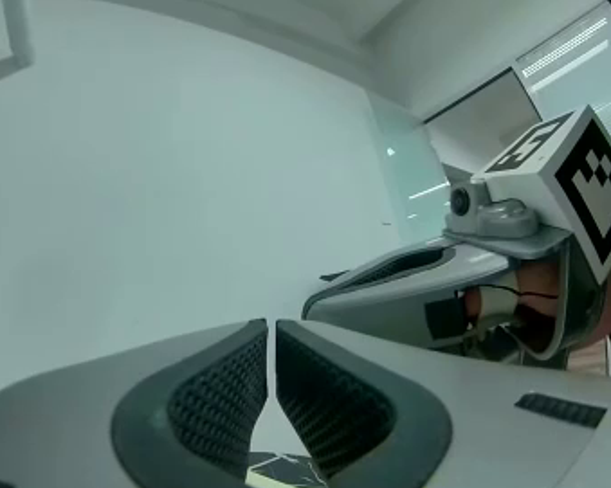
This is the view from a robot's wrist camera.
The spot at x=114, y=119 — depth? (Unit: cm) A rough figure will do. Answer in JSON.
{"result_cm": 81}
Can you tell how far the spot at x=341, y=116 is from the camera? (Unit: cm) A rough figure will do. Answer in JSON.
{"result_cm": 164}
How far back from the lens is the spot at x=85, y=287? (Unit: cm) A rough figure will do. Answer in JSON.
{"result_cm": 69}
From this vantage point, how far off is the spot at x=274, y=35? (Unit: cm) A rough figure will do. Answer in JSON.
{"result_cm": 169}
How long would a straight line from the spot at x=274, y=35 to the spot at x=85, y=287 be? (Unit: cm) A rough figure will do. Answer in JSON.
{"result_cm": 206}
Which is farther away in this picture, the spot at x=294, y=180 or the spot at x=96, y=225? Answer in JSON.
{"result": "spot at x=294, y=180"}
Tell me the distance from the viewpoint to the spot at x=419, y=92. (Unit: cm) A rough figure will do. Answer in JSON.
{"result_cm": 224}
